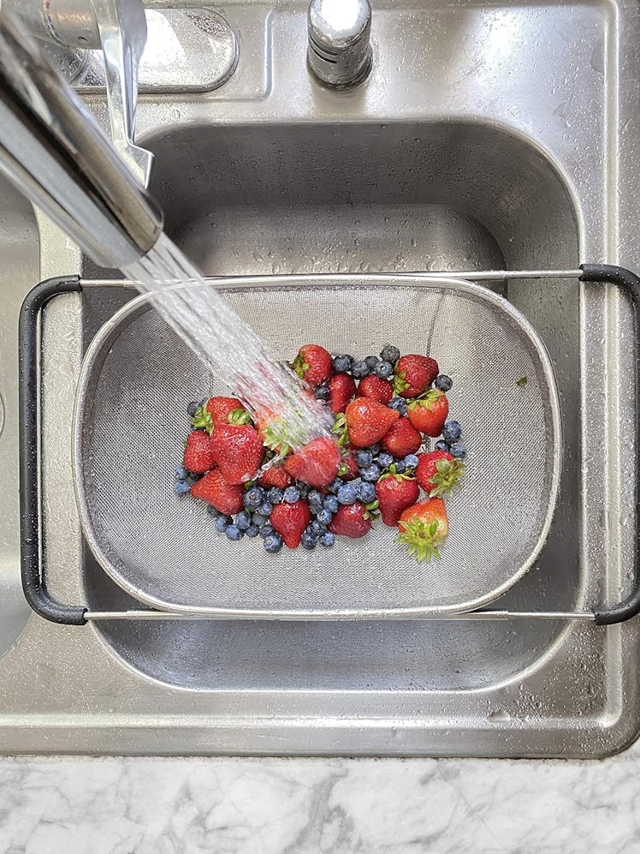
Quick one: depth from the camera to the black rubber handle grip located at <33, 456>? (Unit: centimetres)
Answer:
70.8 centimetres.
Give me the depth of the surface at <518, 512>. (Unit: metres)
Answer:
0.745 metres.
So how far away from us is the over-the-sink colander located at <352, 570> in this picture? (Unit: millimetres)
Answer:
769 millimetres.
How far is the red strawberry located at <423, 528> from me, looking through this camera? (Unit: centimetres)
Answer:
74.3 centimetres.
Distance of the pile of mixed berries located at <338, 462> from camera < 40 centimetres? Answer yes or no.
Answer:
No.
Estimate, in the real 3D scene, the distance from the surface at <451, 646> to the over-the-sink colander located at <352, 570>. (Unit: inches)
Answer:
3.9 inches.
